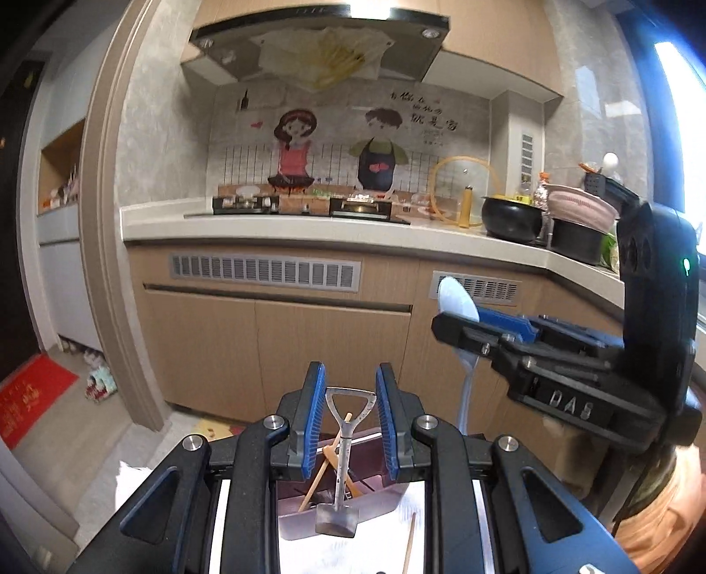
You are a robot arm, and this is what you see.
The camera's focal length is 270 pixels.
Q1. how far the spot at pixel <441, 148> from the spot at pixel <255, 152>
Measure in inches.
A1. Approx. 34.1 in.

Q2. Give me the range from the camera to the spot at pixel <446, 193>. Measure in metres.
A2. Approx. 1.131 m.

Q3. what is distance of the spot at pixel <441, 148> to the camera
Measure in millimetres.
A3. Approx. 1063 mm.

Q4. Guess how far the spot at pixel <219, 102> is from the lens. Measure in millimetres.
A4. Approx. 981 mm.

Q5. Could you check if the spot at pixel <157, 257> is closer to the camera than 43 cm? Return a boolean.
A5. False

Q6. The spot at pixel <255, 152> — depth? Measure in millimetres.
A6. Approx. 1094 mm.

